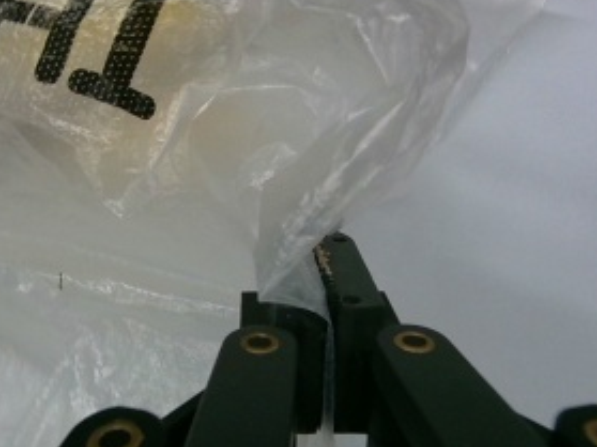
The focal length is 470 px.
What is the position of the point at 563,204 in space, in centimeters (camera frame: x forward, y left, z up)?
(18.9, -10.2, 0.8)

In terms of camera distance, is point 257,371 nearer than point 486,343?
Yes

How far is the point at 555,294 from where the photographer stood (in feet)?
0.56

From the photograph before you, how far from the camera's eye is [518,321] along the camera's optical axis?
166mm

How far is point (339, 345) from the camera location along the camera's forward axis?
7.6 cm

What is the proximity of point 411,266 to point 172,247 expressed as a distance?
3.56 inches

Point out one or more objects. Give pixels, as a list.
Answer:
- bag (75,182)

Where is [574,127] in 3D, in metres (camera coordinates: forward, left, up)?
(0.207, -0.117, 0.041)

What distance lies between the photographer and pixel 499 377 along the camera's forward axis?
0.16 m

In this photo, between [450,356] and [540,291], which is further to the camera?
[540,291]

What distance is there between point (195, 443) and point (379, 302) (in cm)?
3.9

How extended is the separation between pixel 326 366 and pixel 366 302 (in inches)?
0.53

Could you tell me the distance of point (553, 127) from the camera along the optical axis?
20.7 centimetres

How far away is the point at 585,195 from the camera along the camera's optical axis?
0.19 meters

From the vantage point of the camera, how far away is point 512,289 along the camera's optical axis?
172 mm

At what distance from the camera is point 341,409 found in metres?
0.08

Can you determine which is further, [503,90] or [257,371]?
[503,90]
